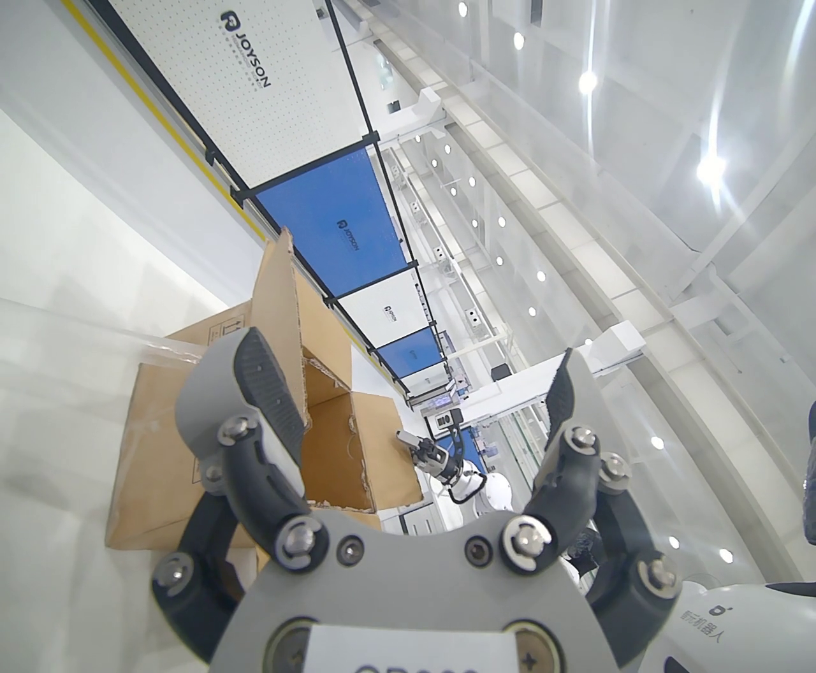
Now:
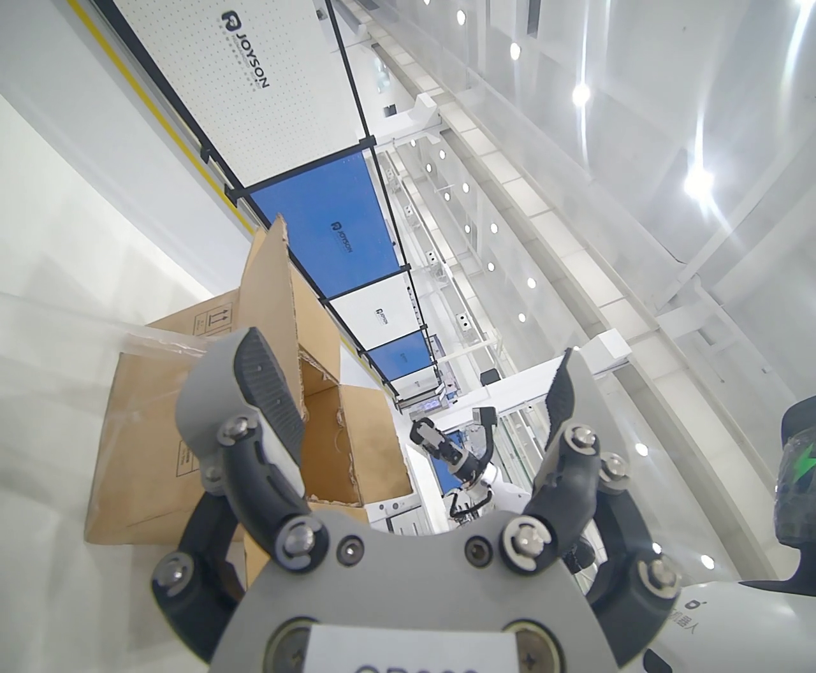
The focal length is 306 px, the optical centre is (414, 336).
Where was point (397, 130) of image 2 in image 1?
[401, 126]
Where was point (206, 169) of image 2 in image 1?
[212, 172]
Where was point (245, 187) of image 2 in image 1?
[250, 188]
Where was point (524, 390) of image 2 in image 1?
[535, 385]
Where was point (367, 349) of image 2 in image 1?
[377, 347]
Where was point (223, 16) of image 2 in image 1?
[222, 17]
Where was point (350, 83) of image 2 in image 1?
[352, 79]
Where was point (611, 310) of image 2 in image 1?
[623, 302]
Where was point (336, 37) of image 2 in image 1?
[337, 34]
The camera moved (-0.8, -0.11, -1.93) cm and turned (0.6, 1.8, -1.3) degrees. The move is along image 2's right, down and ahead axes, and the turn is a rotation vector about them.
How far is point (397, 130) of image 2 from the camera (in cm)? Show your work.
Match in image 1: (401, 126)
Lens distortion: small
Corrected for the turn = (401, 126) rotated by (-0.6, -1.8, 1.3) degrees = (396, 130)
Shift in x = 396 - 397 = -1 px, too small to triangulate
Depth ≈ 635.0 cm
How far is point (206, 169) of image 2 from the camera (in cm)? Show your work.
Match in image 1: (212, 172)
Lens distortion: too large to triangulate
Depth ≈ 201.5 cm
